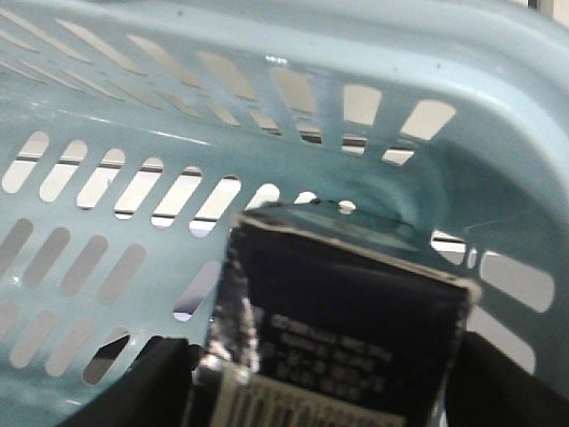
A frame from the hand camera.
**Where does the basket at (535,140) sit relative to the end effector, in its frame, along all three axes?**
4.0 cm to the right / 5.3 cm up / 0.3 cm back

**What is the distance that the fingertips are from the cookies at (329,344)?**
~3.6 cm

